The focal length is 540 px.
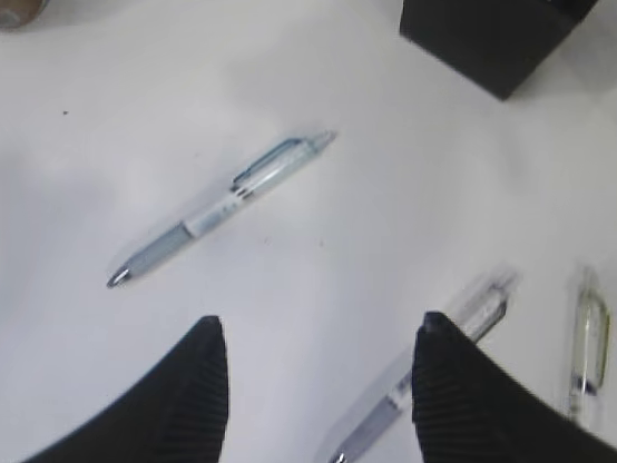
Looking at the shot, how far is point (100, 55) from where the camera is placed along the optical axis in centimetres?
32.1

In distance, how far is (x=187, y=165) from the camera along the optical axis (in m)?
0.313

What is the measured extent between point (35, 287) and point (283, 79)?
0.607ft

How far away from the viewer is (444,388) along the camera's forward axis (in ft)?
0.317

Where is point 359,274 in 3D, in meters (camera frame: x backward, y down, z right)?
(-0.300, 0.024, 0.028)

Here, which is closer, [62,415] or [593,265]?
[593,265]

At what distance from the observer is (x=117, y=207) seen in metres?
0.316

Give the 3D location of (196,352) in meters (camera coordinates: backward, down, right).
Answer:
(-0.099, 0.022, -0.020)

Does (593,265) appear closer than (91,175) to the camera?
Yes

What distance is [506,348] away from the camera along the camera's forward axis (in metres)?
0.290

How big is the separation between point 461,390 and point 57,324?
11.26 inches

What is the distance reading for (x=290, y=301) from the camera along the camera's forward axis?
303 mm

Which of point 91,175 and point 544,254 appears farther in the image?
point 91,175

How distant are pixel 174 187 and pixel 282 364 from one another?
11.6 cm

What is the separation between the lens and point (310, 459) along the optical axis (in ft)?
0.985

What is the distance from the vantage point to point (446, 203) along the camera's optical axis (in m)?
0.296

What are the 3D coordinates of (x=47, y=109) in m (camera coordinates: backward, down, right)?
(-0.323, -0.071, -0.152)

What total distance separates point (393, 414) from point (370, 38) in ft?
0.672

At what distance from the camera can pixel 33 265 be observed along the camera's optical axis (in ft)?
1.052

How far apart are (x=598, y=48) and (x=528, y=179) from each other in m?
0.081

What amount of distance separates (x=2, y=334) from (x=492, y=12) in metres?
0.307
